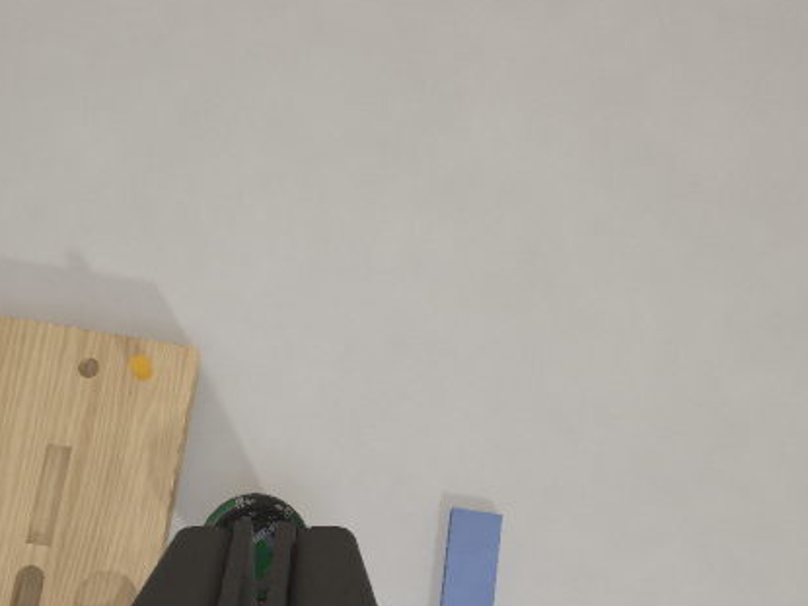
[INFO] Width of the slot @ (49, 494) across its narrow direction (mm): 12
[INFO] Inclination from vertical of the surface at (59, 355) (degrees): 90
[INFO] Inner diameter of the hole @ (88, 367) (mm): 10
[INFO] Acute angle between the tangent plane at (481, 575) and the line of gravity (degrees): 90
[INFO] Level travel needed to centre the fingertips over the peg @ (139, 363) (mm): 122
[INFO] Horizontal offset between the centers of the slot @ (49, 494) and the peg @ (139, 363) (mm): 74
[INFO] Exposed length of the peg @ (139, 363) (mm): 17
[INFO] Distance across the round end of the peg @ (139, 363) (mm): 9
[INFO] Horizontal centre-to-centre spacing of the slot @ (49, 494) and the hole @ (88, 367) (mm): 65
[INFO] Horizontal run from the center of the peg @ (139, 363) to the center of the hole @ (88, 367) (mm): 27
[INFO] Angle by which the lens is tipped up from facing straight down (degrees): 19
